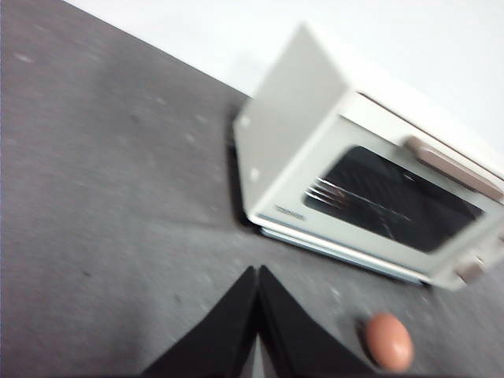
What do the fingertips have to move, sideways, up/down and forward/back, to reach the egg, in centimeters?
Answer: Relative to the gripper's fingertips, the egg is positioned 13.2cm to the right, 20.3cm down and 18.2cm forward.
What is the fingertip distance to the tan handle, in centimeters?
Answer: From the end effector fingertips to the tan handle it is 25.6cm.
